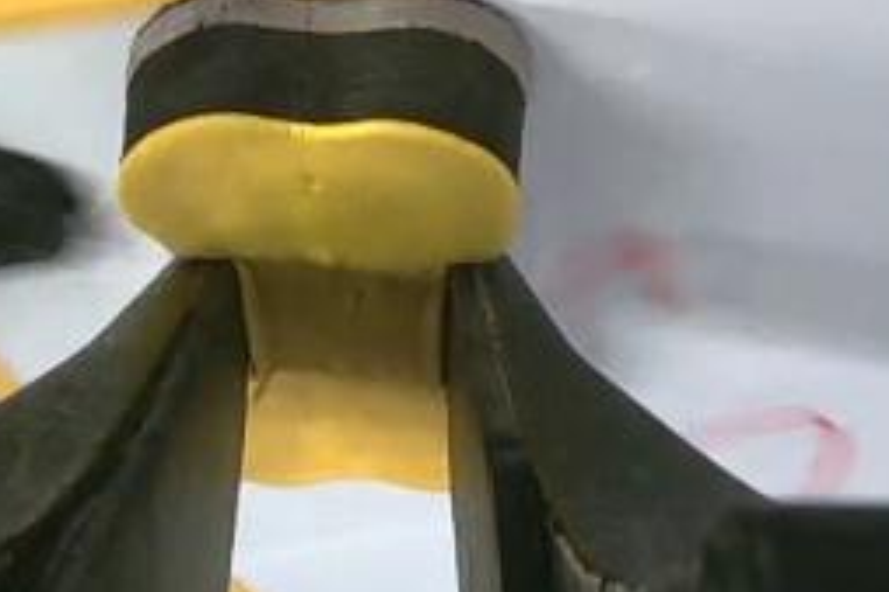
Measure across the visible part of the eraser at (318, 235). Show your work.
True size ≈ 3.4 cm
Edges: (143, 231), (507, 240)
Size in pixels = sqrt((507 - 143)^2 + (240 - 231)^2) = 364 px
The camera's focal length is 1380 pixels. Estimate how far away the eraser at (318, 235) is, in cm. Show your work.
Distance = focal length * true size / size in pixels = 1380 * 3.4 / 364 = 12.9 cm
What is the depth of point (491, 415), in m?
0.095
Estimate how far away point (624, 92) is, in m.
0.131
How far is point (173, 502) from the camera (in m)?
0.096
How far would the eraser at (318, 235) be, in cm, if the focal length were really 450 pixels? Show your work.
Distance = focal length * true size / size in pixels = 450 * 3.4 / 364 = 4.2 cm
